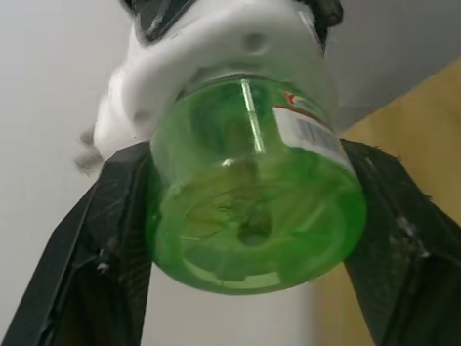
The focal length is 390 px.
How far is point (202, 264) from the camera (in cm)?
7.9
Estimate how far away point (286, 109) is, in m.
0.073
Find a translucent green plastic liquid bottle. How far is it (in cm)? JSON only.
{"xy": [257, 205], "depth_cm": 7.1}
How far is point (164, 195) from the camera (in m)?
0.069
